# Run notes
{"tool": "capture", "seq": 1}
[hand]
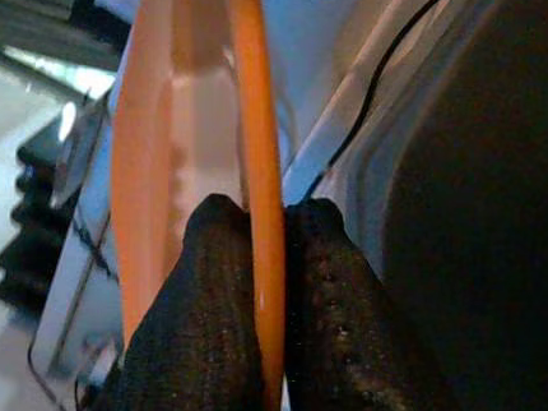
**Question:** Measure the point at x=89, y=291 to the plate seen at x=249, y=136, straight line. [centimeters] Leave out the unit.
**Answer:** 72.2

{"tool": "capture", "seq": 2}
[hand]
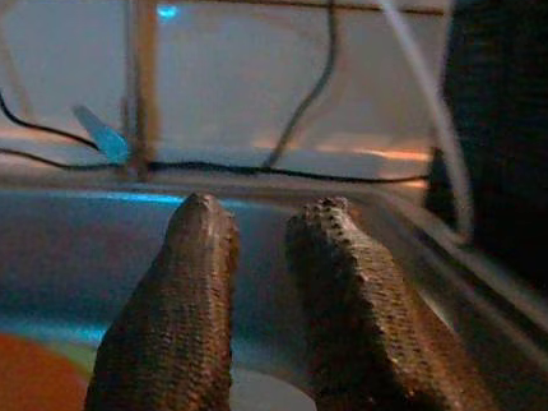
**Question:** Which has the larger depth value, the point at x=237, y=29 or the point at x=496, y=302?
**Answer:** point at x=237, y=29

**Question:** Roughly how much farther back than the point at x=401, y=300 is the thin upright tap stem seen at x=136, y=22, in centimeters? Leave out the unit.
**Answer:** 43.2

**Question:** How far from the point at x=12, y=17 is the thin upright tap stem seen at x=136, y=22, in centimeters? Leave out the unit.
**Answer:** 14.2

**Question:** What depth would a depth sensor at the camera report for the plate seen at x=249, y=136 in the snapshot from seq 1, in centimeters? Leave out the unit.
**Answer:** 7.3

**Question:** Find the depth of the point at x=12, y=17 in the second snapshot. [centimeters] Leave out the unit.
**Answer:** 51.6

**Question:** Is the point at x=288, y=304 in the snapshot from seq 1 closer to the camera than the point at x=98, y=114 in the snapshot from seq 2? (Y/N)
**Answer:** Y

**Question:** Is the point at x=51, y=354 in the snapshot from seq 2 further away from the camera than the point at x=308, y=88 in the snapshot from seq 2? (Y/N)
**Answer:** N

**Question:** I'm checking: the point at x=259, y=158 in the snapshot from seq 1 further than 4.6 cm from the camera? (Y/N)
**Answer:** Y

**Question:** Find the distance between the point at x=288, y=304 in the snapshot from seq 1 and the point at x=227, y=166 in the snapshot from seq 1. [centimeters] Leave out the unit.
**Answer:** 9.9

